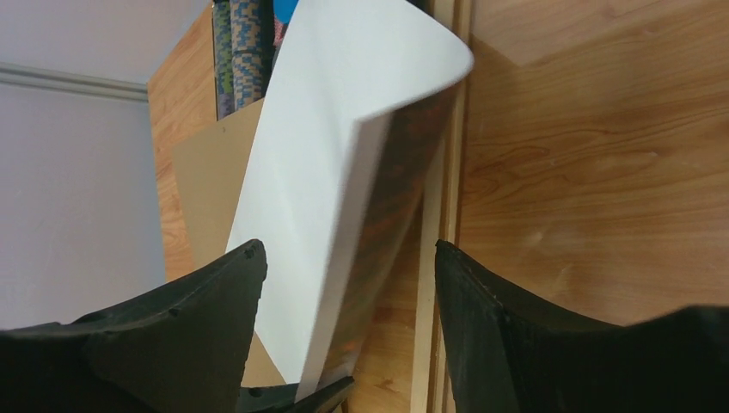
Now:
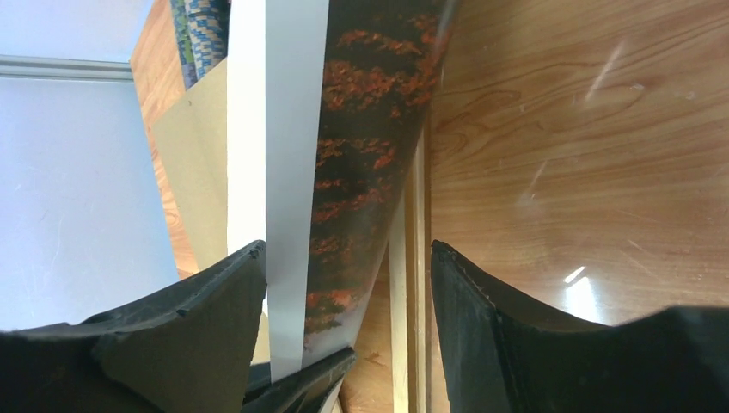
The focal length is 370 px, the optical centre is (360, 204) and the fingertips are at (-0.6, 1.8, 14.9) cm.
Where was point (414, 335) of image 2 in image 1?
[435, 360]
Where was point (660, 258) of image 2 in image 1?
[669, 295]
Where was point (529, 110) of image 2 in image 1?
[558, 164]
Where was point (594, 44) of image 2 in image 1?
[615, 117]
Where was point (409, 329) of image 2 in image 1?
[432, 355]
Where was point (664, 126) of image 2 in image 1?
[673, 186]
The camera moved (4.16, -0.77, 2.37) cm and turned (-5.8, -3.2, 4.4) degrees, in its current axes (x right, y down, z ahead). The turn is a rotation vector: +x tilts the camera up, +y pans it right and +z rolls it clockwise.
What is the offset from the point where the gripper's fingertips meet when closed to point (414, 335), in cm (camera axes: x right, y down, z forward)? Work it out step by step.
Same point in image 1: (435, 360)
Lens distortion: small
With the camera's turn undone = (435, 360) rotated by (5.8, 3.2, -4.4) degrees = (464, 313)
Parallax in x = 464 - 414 = 50 px
Pixels from centre = 464 - 360 = 104 px
Depth = (focal length * move right - pixels from centre * move ahead) / parallax = (370 * 4.16 - 104 * 2.37) / 50 = (1539.2 - 246.48) / 50 = 1292.72 / 50 = 25.9 cm
Right of the camera = (x - centre x) * depth / focal length = (414 - 360) * 25.9 / 370 = 3.8 cm
Down from the camera = (y - centre y) * depth / focal length = (335 - 204) * 25.9 / 370 = 9.2 cm
From the fingertips = (right, down, depth) - fingertips = (3.8, 9.2, 25.9) - (-0.6, 1.8, 14.9) = (4.4, 7.4, 11.0) cm
Between the fingers? no
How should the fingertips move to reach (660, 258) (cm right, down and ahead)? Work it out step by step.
Same point in image 1: (669, 295)
Lens distortion: small
With the camera's turn undone = (669, 295) rotated by (5.8, 3.2, -4.4) degrees = (705, 234)
Parallax in x = 705 - 660 = 45 px
Pixels from centre = 705 - 360 = 345 px
Depth = (focal length * move right - pixels from centre * move ahead) / parallax = (370 * 4.16 - 345 * 2.37) / 45 = (1539.2 - 817.65) / 45 = 721.55 / 45 = 16.0 cm
Right of the camera = (x - centre x) * depth / focal length = (660 - 360) * 16.0 / 370 = 13.0 cm
Down from the camera = (y - centre y) * depth / focal length = (258 - 204) * 16.0 / 370 = 2.3 cm
From the fingertips = (right, down, depth) - fingertips = (13.0, 2.3, 16.0) - (-0.6, 1.8, 14.9) = (13.6, 0.5, 1.1) cm
Between the fingers? no
